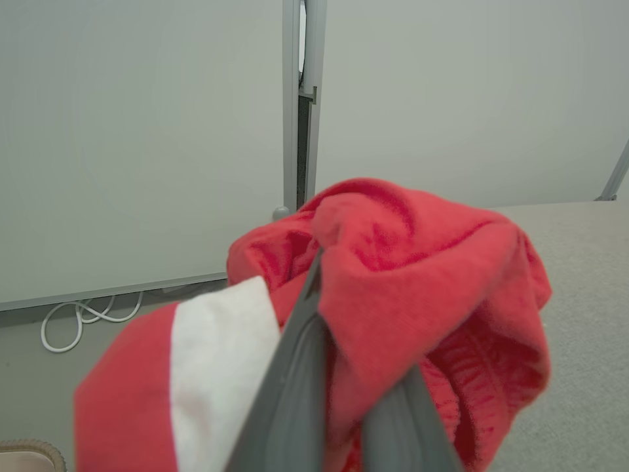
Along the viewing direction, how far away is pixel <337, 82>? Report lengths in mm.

636 millimeters

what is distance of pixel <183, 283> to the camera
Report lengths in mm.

779 millimeters

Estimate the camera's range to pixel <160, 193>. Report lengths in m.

0.659 meters

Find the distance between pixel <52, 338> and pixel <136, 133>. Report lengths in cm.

47.9 centimeters

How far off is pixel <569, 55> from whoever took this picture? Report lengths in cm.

72.2 centimeters

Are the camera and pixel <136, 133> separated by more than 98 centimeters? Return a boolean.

false

